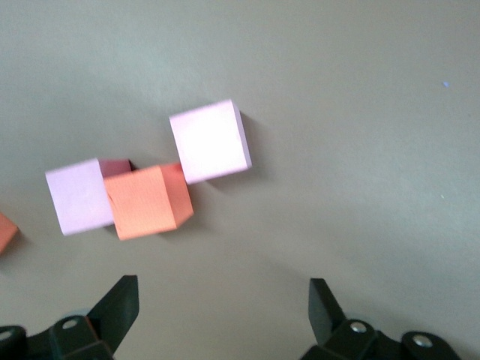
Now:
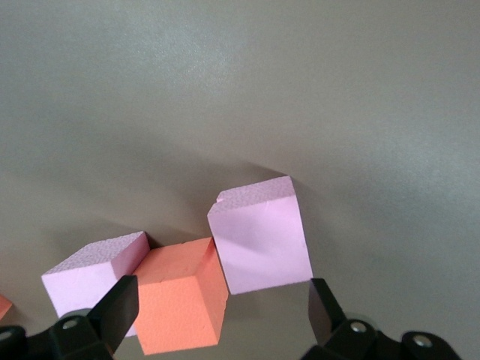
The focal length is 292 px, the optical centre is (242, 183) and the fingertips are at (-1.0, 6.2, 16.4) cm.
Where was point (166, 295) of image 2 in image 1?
[137, 186]
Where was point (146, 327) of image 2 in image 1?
[121, 215]
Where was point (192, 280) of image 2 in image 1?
[157, 171]
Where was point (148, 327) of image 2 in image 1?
[122, 215]
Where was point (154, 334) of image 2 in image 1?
[127, 221]
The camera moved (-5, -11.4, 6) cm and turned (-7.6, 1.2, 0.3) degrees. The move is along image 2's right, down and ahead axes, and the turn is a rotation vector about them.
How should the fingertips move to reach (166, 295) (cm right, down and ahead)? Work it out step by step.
Same point in image 1: (137, 186)
Lens distortion: small
With the camera's turn undone = (137, 186) rotated by (7.6, -1.2, -0.3) degrees = (129, 148)
Parallax in y = 148 − 295 = -147 px
Pixels from centre = 148 − 183 = -35 px
Depth = (focal length × move down − pixels from centre × move ahead) / parallax = (292 × (-11.4) − (-35) × 6) / (-147) = (-3328.8 − (-210)) / (-147) = -3118.8 / (-147) = 21.2 cm
Right of the camera ≈ -5.5 cm
Down from the camera ≈ 8.3 cm
Offset = (right, down, depth) − fingertips = (-5.5, 8.3, 21.2) − (-1.0, 6.2, 16.4) = (-4.5, 2.1, 4.8) cm
Would the fingertips close on that exact spot? no
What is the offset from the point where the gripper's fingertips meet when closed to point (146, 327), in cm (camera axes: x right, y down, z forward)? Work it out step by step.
Same point in image 1: (121, 215)
Lens distortion: small
With the camera's turn undone = (121, 215) rotated by (7.6, -1.2, -0.3) degrees = (115, 177)
Parallax in y = 177 − 327 = -150 px
Pixels from centre = 177 − 183 = -6 px
Depth = (focal length × move down − pixels from centre × move ahead) / parallax = (292 × (-11.4) − (-6) × 6) / (-150) = (-3328.8 − (-36)) / (-150) = -3292.8 / (-150) = 22.0 cm
Right of the camera = (x − centre x) × depth / focal length = (146 − 242) × 22.0 / 292 = -7.2 cm
Down from the camera = (y − centre y) × depth / focal length = (327 − 183) × 22.0 / 292 = 10.8 cm
Offset = (right, down, depth) − fingertips = (-7.2, 10.8, 22.0) − (-1.0, 6.2, 16.4) = (-6.2, 4.6, 5.6) cm
Would the fingertips close on that exact spot? no
